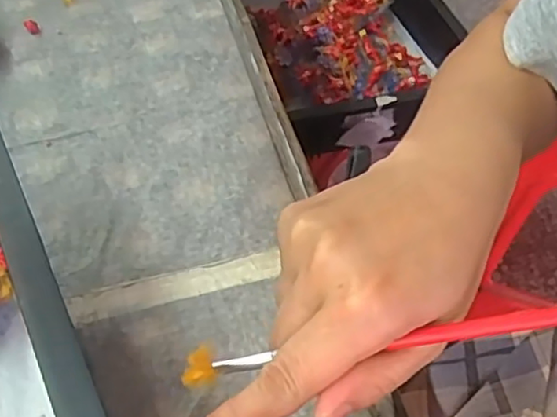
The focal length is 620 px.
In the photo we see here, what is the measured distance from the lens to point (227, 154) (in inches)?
16.53

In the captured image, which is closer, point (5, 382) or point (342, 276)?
point (342, 276)

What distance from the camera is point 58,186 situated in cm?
40.4

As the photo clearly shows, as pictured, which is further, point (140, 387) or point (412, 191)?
point (140, 387)

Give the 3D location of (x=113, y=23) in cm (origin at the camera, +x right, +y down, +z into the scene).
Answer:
(-13.7, -15.3, 50.8)

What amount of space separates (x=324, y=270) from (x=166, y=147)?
0.783 feet

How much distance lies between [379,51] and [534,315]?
0.707 m

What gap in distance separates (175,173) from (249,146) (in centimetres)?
5.5

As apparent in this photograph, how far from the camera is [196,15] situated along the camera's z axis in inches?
20.22

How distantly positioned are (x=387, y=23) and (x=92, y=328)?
2.438ft

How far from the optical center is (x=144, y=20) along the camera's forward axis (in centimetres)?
50.9

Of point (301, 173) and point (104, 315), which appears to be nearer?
point (104, 315)

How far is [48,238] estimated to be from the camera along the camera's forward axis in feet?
1.238

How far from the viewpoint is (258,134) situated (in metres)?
0.429

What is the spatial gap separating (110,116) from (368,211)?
0.273 m

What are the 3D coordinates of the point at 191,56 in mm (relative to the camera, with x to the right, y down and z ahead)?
(-68, -118, 482)

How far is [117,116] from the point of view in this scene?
1.449 ft

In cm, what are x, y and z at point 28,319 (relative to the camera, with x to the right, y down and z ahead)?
(-9.9, 4.4, 23.8)

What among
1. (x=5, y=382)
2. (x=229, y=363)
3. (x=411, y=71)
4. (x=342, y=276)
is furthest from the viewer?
(x=411, y=71)

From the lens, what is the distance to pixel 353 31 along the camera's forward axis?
0.881 metres

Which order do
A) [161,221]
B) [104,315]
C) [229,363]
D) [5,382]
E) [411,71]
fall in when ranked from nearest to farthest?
[229,363], [5,382], [104,315], [161,221], [411,71]

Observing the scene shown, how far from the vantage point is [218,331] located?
1.104ft

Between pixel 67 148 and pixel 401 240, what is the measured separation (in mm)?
285
